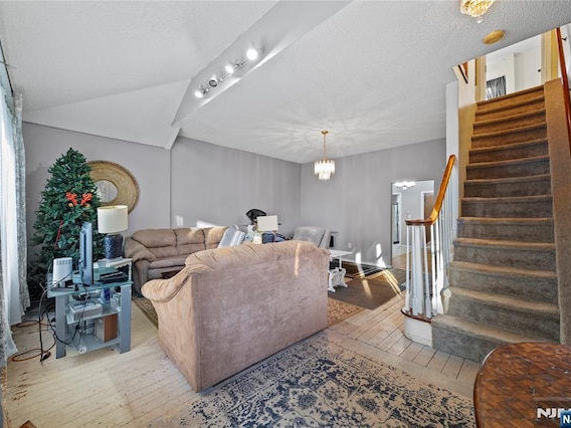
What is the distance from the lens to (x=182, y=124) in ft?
14.6

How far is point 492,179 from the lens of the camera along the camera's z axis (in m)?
3.20

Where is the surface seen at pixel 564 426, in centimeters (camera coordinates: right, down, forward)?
(59, 45, 55)

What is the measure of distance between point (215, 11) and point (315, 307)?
281 cm

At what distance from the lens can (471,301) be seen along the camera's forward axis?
2367 mm

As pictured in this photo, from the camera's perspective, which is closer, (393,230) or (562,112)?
(562,112)

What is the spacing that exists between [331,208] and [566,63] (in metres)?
4.77

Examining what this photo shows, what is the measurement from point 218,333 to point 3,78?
10.4 ft

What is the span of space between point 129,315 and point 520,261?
12.1 ft

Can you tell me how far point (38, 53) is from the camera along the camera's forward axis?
209cm

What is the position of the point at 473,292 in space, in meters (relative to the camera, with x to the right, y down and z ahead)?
(1.79, 0.75, 2.46)

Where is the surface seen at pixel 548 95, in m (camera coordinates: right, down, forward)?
(3.46, -1.56, 3.45)

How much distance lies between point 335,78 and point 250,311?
2.66 m

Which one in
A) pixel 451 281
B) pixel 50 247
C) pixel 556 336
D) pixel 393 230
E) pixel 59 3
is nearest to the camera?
pixel 59 3

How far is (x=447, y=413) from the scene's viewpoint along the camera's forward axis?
1643 mm

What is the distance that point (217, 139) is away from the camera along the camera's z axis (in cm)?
533

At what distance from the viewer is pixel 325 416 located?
5.24ft

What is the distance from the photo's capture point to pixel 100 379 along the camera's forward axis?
1901 mm

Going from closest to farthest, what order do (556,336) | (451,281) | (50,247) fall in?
1. (556,336)
2. (451,281)
3. (50,247)

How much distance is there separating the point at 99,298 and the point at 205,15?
286cm

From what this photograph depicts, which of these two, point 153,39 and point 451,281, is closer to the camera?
point 153,39

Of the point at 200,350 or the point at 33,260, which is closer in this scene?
the point at 200,350

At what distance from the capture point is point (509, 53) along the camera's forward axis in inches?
235
